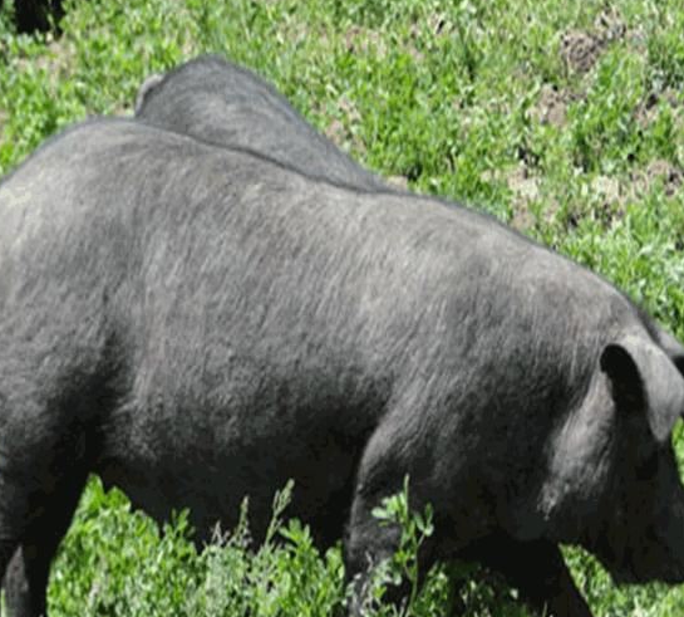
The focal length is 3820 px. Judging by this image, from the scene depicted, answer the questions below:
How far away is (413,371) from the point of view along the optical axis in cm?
1107

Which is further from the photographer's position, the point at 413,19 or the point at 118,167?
the point at 413,19

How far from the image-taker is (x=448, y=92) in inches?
769

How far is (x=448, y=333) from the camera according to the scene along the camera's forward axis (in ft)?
36.5

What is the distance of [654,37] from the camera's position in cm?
1982

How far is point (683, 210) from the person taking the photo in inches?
690

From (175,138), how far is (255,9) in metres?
9.23

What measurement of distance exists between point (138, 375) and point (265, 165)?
0.88m

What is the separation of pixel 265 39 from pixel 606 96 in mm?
2465

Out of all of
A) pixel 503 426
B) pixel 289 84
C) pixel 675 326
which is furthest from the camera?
pixel 289 84

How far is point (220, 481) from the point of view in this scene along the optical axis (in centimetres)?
1153

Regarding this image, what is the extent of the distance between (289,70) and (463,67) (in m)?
0.92

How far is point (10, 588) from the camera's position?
12439mm

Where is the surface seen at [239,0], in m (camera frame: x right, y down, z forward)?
(-0.58, -1.73, 21.48)

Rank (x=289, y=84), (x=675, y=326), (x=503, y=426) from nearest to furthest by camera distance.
1. (x=503, y=426)
2. (x=675, y=326)
3. (x=289, y=84)

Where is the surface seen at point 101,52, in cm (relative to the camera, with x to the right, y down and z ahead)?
(-132, -141, 2097)

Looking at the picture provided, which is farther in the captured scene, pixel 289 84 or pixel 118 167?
pixel 289 84

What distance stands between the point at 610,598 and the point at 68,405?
93.5 inches

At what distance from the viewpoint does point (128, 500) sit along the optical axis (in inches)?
535

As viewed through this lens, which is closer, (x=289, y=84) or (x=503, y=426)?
(x=503, y=426)

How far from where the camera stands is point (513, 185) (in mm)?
18386

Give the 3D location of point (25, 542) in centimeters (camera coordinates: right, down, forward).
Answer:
(-101, 74, 1212)

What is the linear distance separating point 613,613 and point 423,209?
1856 mm
